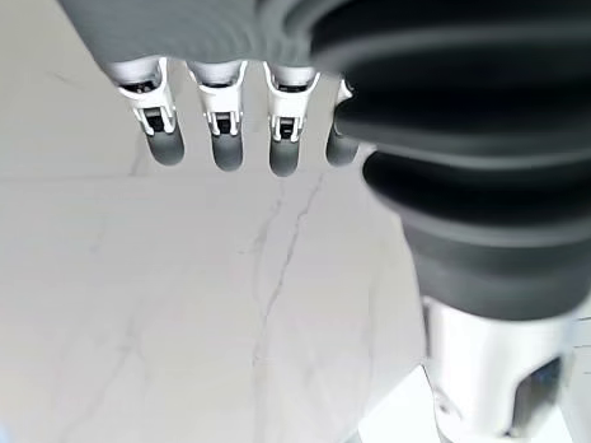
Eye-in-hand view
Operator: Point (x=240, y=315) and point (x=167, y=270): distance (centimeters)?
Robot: 19.3 cm.
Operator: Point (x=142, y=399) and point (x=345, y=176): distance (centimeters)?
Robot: 87.3 cm.
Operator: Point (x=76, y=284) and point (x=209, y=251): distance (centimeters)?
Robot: 26.3 cm.
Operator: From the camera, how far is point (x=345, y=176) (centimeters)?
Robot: 129.5 cm.
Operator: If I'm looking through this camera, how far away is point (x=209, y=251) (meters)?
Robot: 0.858 m.
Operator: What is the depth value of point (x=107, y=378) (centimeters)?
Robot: 66.8 cm.
